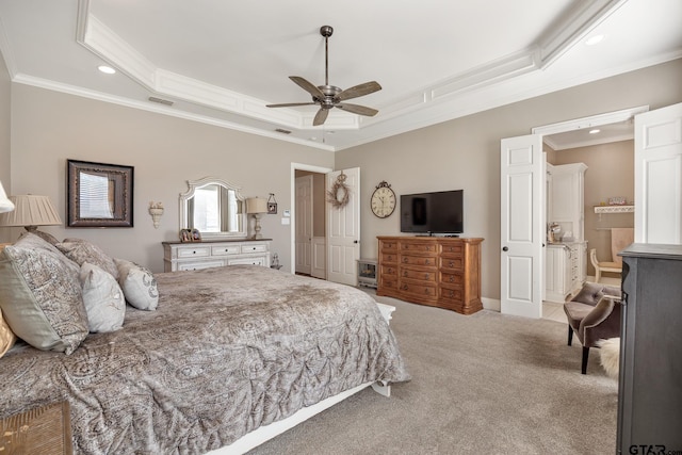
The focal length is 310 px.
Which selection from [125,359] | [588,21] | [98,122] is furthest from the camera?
[98,122]

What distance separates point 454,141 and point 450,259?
1770mm

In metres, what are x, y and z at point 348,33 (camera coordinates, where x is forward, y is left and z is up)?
(2.98, -0.08, 1.88)

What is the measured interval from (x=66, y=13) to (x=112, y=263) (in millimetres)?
2023

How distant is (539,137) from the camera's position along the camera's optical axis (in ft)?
12.2

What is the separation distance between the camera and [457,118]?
4531 mm

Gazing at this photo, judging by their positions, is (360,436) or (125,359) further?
(360,436)

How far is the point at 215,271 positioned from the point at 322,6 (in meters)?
2.54

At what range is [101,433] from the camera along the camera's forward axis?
3.56ft

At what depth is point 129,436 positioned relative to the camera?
114cm

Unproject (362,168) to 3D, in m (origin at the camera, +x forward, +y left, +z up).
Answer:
(5.95, -0.42, 1.14)

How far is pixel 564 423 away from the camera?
1.84 meters

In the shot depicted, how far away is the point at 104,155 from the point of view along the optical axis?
3.79 m

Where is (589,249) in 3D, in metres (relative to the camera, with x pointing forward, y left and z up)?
(6.26, -5.08, -0.46)

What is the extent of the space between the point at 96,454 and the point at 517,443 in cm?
196

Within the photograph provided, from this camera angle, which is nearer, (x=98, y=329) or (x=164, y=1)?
(x=98, y=329)

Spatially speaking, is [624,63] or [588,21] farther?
[624,63]

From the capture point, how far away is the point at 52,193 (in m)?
3.47

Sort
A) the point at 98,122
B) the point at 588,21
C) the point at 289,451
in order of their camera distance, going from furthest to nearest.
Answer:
1. the point at 98,122
2. the point at 588,21
3. the point at 289,451

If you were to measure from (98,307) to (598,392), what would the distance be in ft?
10.1

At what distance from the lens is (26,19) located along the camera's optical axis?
7.98 ft

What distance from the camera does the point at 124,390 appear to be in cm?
114

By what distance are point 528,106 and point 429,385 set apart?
11.7ft
